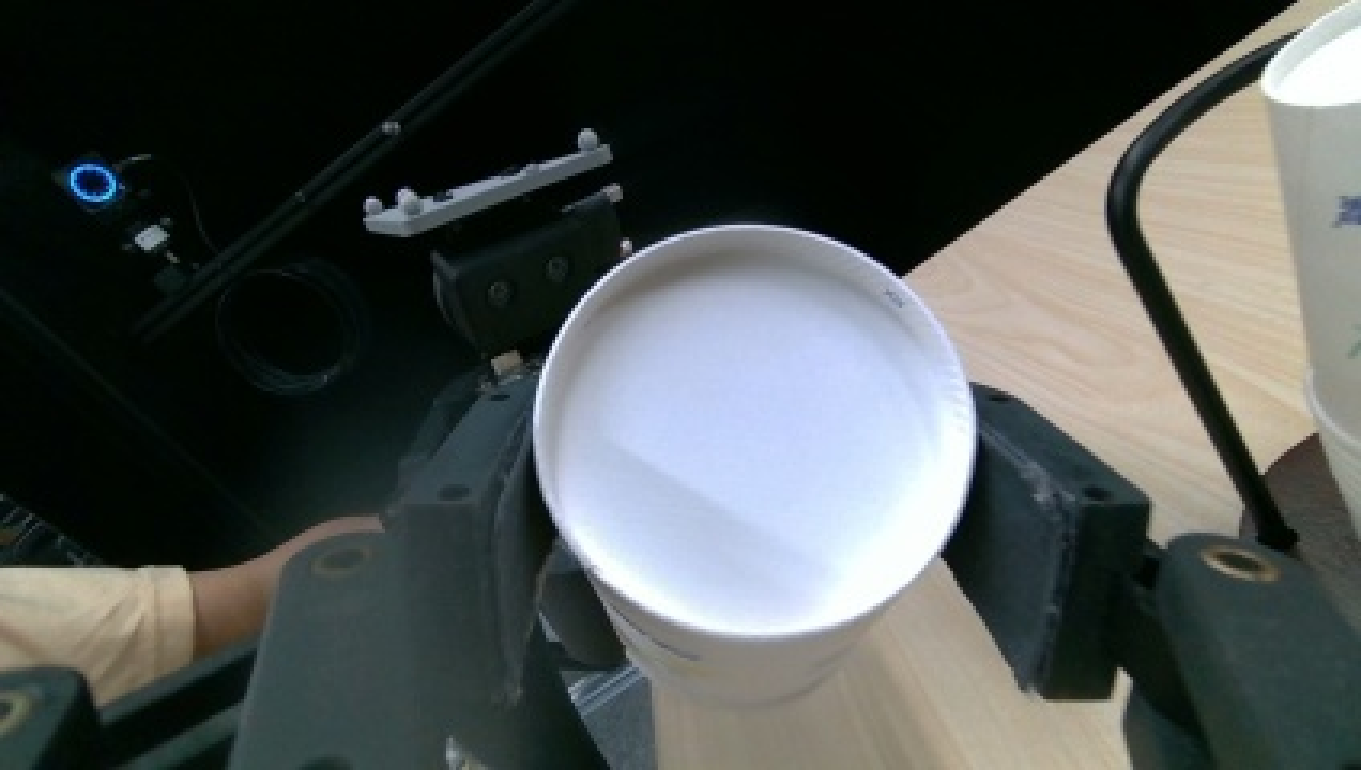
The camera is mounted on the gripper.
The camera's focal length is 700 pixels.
[request] Check whether the width of the paper cup located at (x=752, y=409) is under 4 in.
[reply] Yep.
[request] The paper cup located at (x=752, y=409) — depth? Roughly is fine.
[reply] 3 in.
